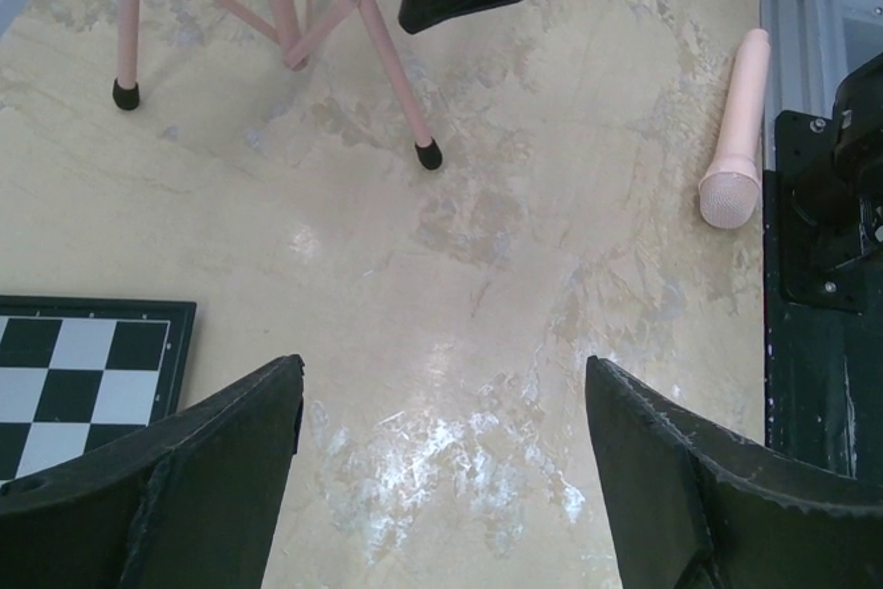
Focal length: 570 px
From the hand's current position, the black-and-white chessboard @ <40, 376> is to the left.
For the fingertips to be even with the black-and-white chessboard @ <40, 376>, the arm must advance 12.0cm.
